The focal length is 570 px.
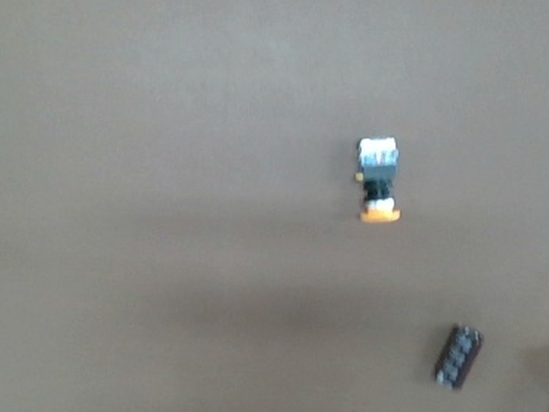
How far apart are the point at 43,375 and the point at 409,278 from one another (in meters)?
0.416

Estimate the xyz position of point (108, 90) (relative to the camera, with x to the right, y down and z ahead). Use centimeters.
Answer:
(-16.9, -11.7, 57.8)

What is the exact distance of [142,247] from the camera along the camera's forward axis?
1.969ft

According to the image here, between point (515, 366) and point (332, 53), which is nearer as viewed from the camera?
point (332, 53)

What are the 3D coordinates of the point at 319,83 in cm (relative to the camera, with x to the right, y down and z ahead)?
(4.4, -12.2, 57.7)

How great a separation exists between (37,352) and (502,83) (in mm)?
566

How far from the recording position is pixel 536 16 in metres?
0.568

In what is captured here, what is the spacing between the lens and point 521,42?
0.571 meters

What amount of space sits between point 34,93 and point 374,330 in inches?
17.01

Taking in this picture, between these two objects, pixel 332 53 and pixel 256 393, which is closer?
pixel 332 53

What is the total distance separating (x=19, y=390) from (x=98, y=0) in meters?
0.431

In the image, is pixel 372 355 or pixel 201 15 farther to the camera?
pixel 372 355

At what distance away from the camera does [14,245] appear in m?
0.600

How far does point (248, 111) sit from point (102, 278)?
0.236 m

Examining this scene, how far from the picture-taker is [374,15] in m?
0.568

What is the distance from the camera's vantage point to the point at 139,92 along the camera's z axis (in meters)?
0.578

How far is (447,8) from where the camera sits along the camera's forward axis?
567 mm

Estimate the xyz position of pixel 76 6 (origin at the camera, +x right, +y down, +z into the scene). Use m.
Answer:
(-0.198, -0.198, 0.566)

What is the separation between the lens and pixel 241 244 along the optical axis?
0.600m

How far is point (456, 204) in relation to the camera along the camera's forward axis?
59.3 centimetres

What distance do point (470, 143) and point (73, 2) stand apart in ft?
1.384
